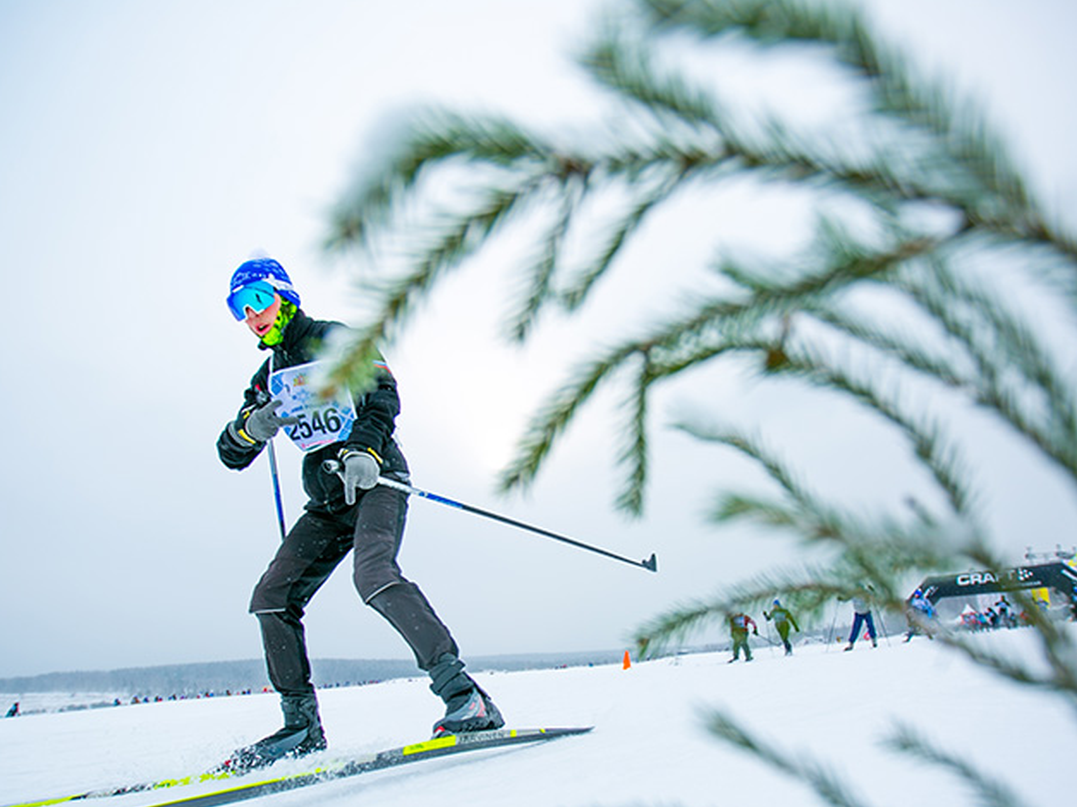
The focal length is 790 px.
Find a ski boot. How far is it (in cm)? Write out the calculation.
Pixel: (284, 737)
Edge pixels: (225, 770), (316, 715)
Size in pixels = sqrt((316 - 225)^2 + (770 - 715)^2) = 106 px
True size: about 34.1 cm
Distance = focal length * true size / size in pixels = 790 * 34.1 / 106 = 254.1 cm
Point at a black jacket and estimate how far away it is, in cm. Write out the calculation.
Pixel: (359, 435)
Edge pixels: (256, 371), (407, 474)
Size in pixels = sqrt((407 - 256)^2 + (474 - 371)^2) = 183 px
True size: about 60.3 cm
Distance = focal length * true size / size in pixels = 790 * 60.3 / 183 = 260.3 cm
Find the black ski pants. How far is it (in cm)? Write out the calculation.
Pixel: (370, 577)
Edge pixels: (261, 643), (407, 514)
Size in pixels = sqrt((407 - 261)^2 + (643 - 514)^2) = 195 px
True size: about 62.5 cm
Distance = focal length * true size / size in pixels = 790 * 62.5 / 195 = 253.2 cm
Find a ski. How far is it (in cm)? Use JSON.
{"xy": [284, 780], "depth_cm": 209.3}
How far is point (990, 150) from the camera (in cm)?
72.3
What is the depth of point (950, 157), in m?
0.73
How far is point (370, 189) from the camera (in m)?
0.79
